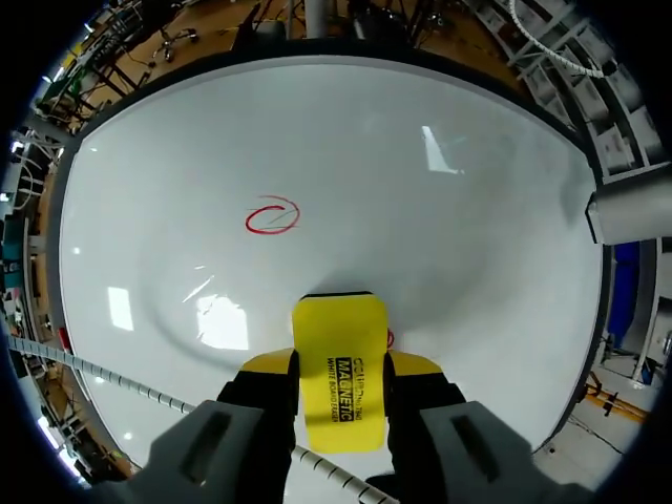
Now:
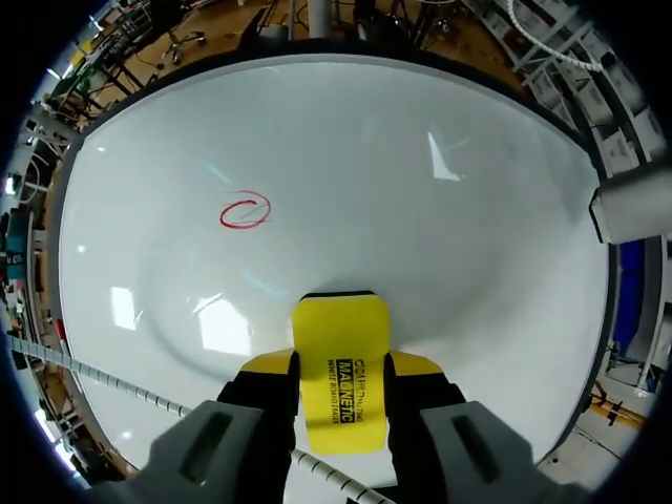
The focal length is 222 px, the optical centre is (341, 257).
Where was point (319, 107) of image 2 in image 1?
[340, 113]
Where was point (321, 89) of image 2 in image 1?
[340, 94]
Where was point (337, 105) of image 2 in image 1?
[357, 111]
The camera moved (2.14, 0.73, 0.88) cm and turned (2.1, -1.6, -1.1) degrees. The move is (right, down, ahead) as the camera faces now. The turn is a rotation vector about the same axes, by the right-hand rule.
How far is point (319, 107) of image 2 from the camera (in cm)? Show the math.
Same point in image 1: (340, 113)
Lens distortion: too large to triangulate
Depth by eye ≈ 13.6 cm
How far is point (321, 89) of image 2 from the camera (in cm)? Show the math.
Same point in image 1: (340, 94)
Lens distortion: too large to triangulate
Depth by eye ≈ 13.7 cm
